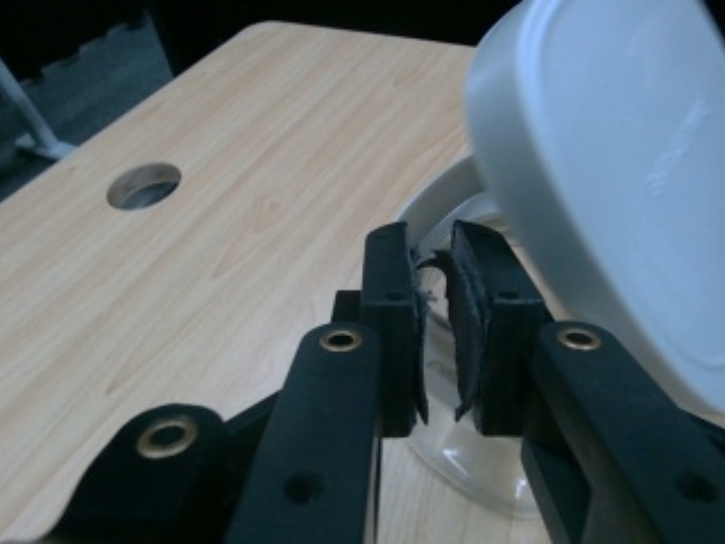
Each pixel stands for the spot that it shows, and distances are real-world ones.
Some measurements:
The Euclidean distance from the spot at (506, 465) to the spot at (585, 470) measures 5.5 in.
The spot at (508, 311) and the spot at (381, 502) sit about 5.2 in from each other.
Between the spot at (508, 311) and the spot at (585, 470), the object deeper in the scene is the spot at (508, 311).
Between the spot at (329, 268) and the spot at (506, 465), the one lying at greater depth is the spot at (329, 268).
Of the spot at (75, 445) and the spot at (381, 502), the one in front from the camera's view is the spot at (381, 502).
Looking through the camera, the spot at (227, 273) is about 10.7 in away.
